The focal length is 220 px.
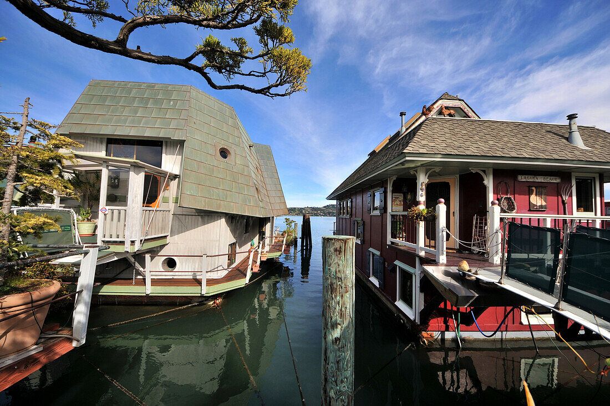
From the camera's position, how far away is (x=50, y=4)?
11.7 ft

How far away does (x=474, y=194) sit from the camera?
25.1ft

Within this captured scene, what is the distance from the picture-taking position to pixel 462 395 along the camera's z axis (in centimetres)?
504

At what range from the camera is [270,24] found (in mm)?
4645

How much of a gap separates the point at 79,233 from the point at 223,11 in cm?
880

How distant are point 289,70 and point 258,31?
3.17ft

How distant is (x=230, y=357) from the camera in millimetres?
6488

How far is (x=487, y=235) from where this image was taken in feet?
21.4

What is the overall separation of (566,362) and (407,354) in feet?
14.1

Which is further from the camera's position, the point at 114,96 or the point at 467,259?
the point at 114,96

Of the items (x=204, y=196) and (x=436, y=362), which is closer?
(x=436, y=362)

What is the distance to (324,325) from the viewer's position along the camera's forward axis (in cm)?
306

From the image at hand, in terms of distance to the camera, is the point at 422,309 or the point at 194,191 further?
the point at 194,191

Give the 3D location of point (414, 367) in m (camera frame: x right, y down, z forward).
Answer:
(2.89, 4.34, 5.84)

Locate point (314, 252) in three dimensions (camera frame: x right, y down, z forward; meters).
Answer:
(1.20, 6.17, 27.44)

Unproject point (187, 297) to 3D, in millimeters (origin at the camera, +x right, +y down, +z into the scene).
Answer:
(-4775, 3838, 9031)

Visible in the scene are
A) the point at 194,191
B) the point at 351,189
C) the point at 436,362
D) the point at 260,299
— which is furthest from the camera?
the point at 351,189

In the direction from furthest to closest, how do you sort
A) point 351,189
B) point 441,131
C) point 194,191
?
1. point 351,189
2. point 194,191
3. point 441,131

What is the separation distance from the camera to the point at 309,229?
24.7m

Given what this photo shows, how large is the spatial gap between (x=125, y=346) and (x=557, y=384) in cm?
1161

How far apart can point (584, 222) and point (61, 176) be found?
580 inches

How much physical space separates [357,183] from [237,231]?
6.51 meters

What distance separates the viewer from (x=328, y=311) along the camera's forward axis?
3008 millimetres
